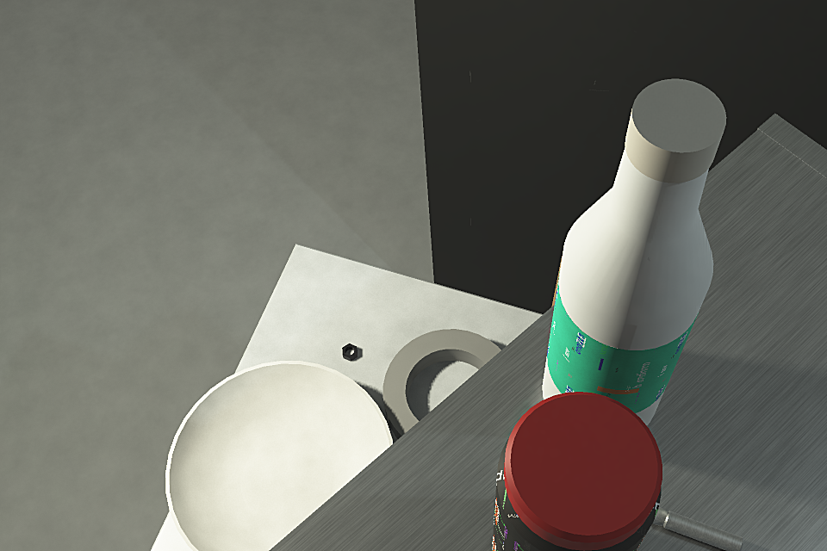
Depth estimate for the jar near x=577, y=478, please. Give it in cm. Tell me briefly. I'd estimate 35.1 centimeters.
How far is the jar near x=577, y=478 to the bottle near x=639, y=256, in cm? Tell me briefly. Just about 8.4 centimeters.
Find the depth of point x=350, y=411. Give it in cm. Tell me briefly. It's about 84.3 centimeters away.
Distance between the nut near x=348, y=348 and the bowl near x=268, y=454 please
Give it in cm. Tell me briefly. It comes to 11.6 centimeters.
Work out how much farther the nut near x=348, y=348 lies from the camera than the bottle near x=639, y=256 does. Give it in cm. Tell me briefly. Just about 52.2 centimeters.
If I drew a straight line from point x=733, y=85 to point x=248, y=407, how long would it be, in cm? Tell me briefly. About 62.6 centimeters apart.
Depth comparison between point x=133, y=33 and the bowl near x=268, y=454: which is farther? Tell me briefly. Point x=133, y=33 is the more distant one.
